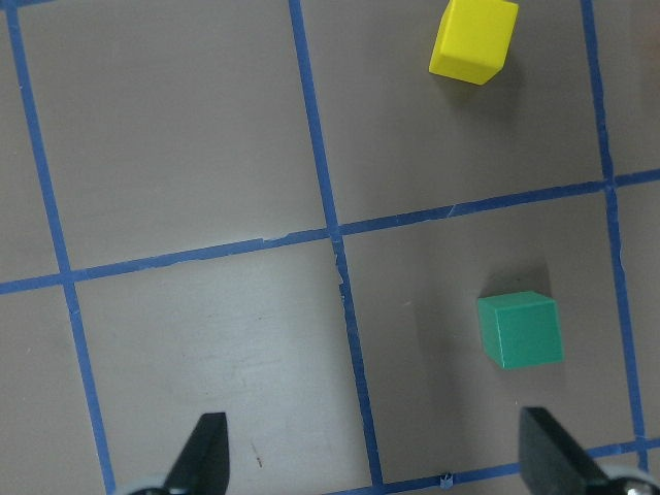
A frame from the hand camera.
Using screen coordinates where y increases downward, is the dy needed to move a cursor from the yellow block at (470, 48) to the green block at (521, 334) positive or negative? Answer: Positive.
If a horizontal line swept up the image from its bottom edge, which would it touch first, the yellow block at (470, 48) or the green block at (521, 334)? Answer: The green block.
